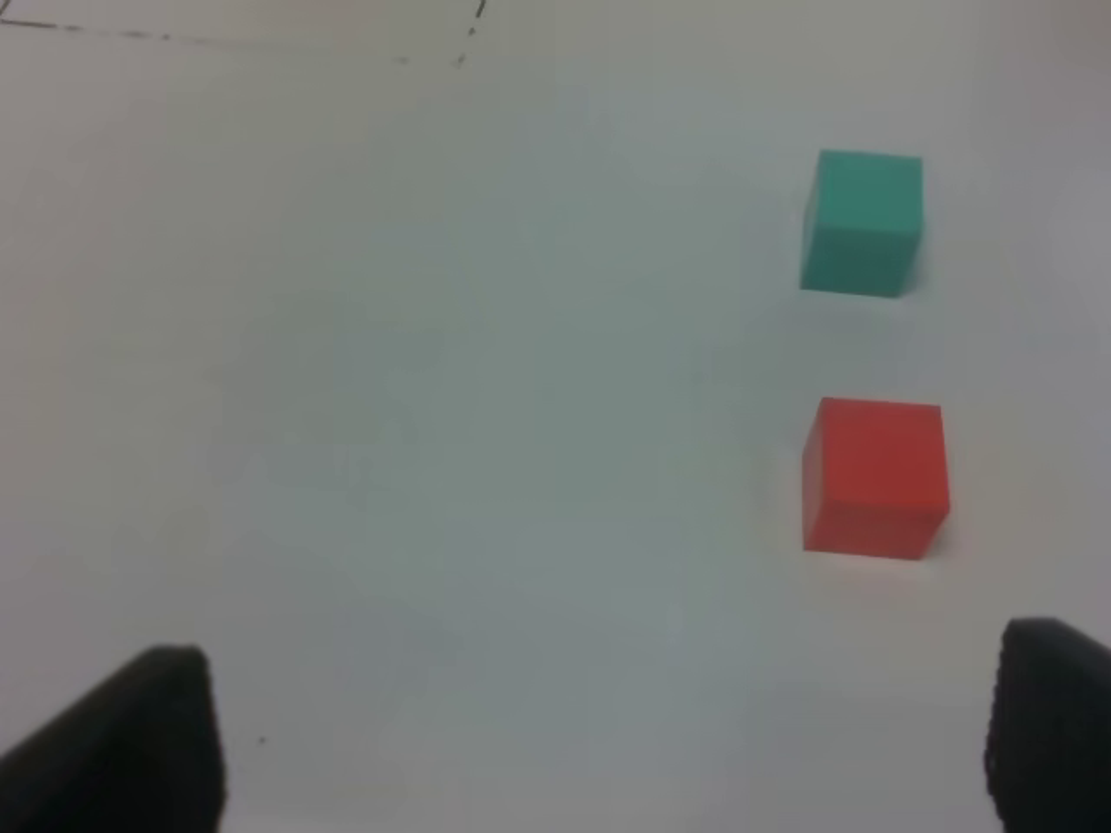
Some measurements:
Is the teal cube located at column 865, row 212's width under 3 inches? Yes.
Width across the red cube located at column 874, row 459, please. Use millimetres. Approximately 45 millimetres.
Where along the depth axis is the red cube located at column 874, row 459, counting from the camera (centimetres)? Approximately 33.9 centimetres.
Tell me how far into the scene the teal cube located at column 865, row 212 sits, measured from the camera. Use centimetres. Approximately 39.7 centimetres.
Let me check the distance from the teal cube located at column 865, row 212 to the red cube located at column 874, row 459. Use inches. Approximately 4.3 inches.
